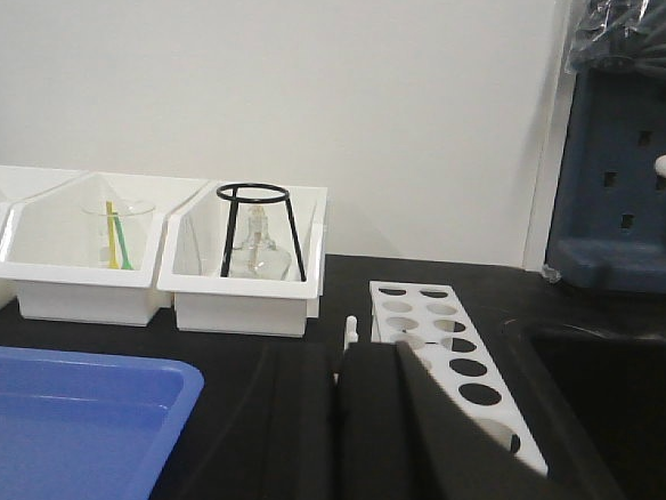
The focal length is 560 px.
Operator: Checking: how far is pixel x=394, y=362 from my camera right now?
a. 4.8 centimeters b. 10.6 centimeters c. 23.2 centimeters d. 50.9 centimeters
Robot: b.
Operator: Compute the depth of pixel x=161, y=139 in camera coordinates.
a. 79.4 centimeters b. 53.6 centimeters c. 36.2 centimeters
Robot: a.
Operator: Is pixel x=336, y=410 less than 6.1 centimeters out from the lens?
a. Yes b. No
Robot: b.
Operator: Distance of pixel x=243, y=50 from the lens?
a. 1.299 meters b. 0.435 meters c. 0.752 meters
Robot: c.
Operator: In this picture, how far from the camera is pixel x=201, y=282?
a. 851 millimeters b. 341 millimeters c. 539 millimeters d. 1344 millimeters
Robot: c.
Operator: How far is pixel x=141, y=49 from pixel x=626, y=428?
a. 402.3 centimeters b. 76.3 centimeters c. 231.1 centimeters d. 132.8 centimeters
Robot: b.
